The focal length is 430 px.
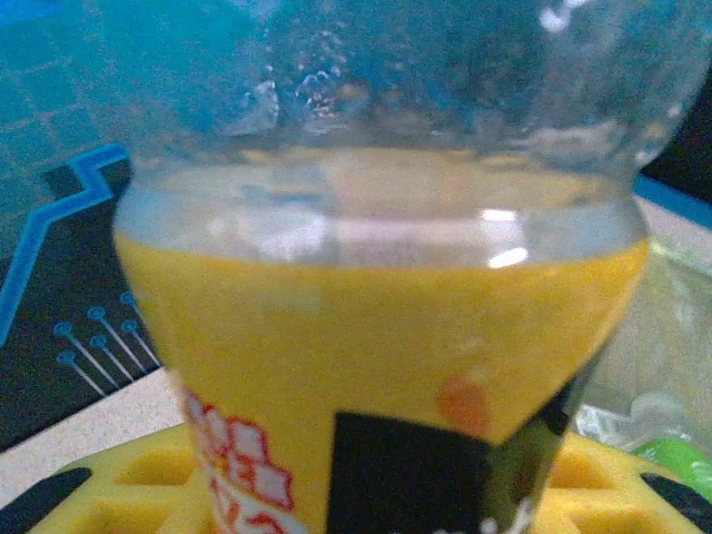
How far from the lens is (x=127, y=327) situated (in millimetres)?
516

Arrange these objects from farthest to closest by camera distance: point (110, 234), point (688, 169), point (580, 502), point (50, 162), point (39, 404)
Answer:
1. point (688, 169)
2. point (39, 404)
3. point (110, 234)
4. point (50, 162)
5. point (580, 502)

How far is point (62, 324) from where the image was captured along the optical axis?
18.46 inches

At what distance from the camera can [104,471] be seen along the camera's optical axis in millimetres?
63

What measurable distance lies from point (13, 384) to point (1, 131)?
0.938 ft

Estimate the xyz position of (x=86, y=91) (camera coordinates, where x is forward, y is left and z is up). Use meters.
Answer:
(0.366, 0.231, 0.149)

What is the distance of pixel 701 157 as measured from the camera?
671 millimetres

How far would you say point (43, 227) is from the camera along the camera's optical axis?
40.6cm

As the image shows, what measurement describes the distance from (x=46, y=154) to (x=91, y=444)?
1.107 feet

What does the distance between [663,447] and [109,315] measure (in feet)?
1.712

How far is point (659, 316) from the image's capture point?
26.6 cm

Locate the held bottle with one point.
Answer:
(378, 335)

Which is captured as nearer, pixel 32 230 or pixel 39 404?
pixel 32 230

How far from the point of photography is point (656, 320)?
10.59 inches

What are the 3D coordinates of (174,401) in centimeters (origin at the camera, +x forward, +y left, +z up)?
(53.6, 22.6, -16.8)

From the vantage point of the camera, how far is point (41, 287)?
1.427 feet

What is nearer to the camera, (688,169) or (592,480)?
(592,480)
